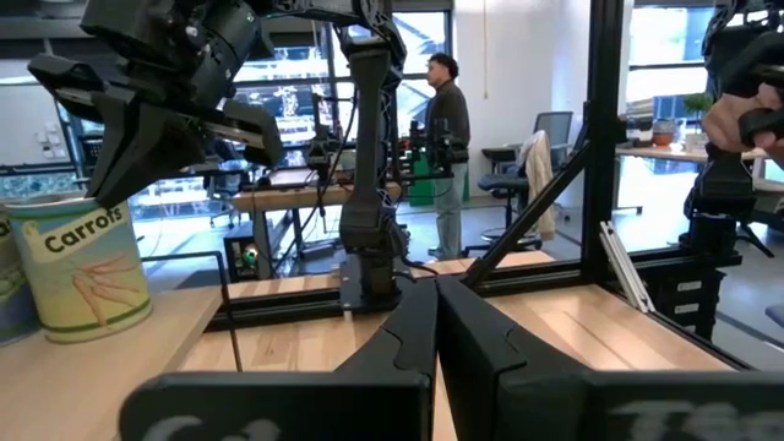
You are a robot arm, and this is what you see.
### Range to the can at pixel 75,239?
26.0 centimetres.

